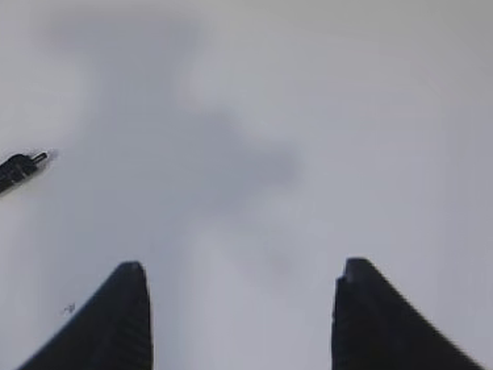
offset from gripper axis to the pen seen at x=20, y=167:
Left: 0.132 m, down: 0.107 m
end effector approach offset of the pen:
0.266 m
